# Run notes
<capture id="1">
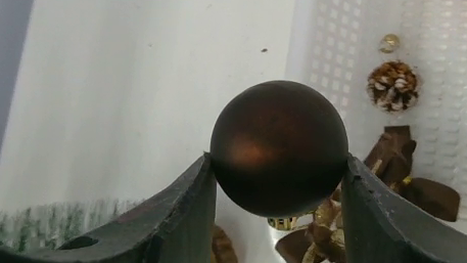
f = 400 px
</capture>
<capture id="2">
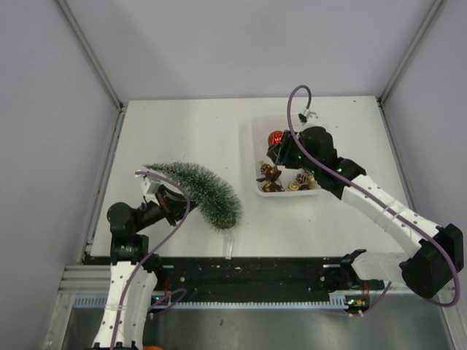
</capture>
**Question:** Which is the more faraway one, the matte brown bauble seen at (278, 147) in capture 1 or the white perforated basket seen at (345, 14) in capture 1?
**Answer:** white perforated basket

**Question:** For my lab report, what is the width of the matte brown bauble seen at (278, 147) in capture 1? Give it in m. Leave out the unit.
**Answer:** 0.046

